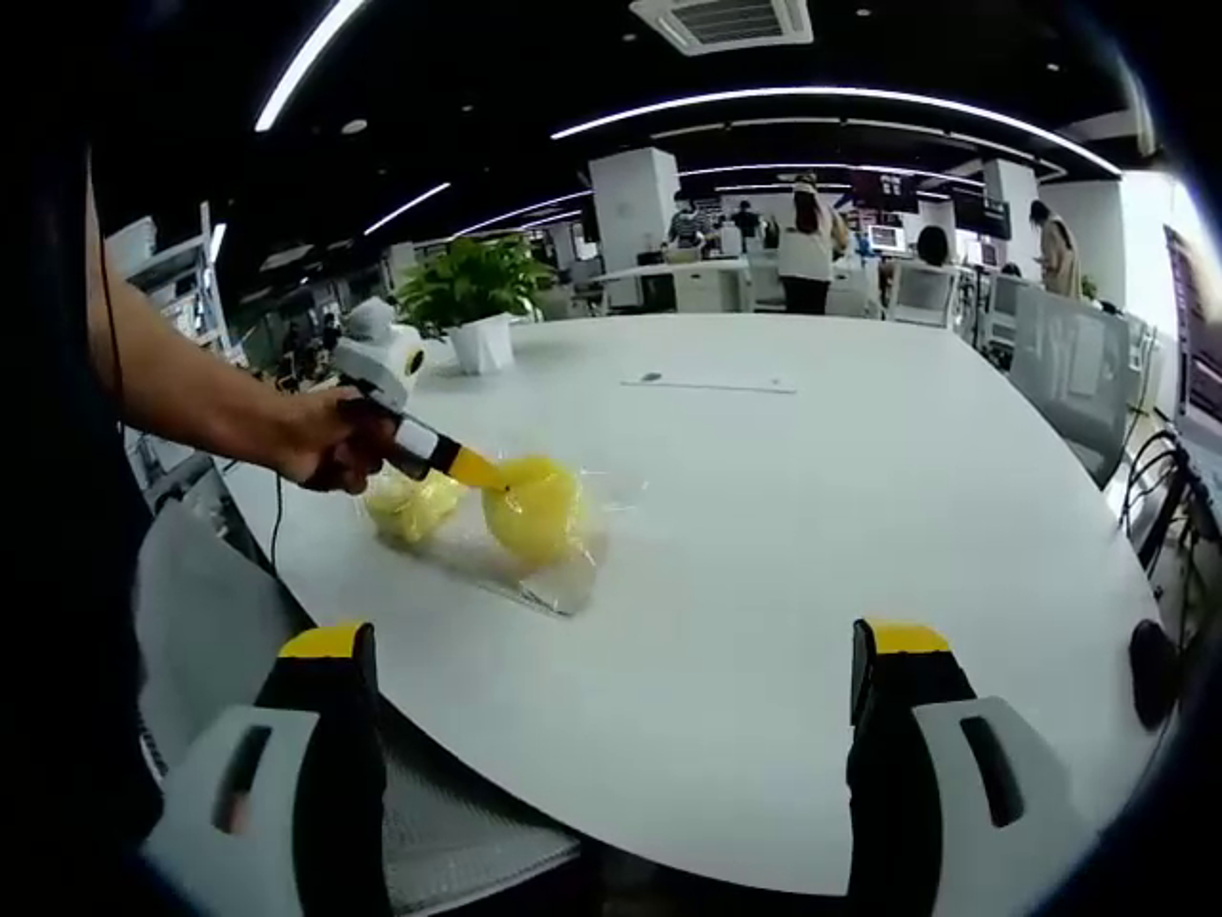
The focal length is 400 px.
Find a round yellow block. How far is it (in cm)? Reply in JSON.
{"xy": [531, 516], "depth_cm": 29.6}
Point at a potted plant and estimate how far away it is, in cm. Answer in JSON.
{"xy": [464, 295], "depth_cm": 78.3}
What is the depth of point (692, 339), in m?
0.876
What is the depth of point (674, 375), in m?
0.672
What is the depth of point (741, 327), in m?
0.916
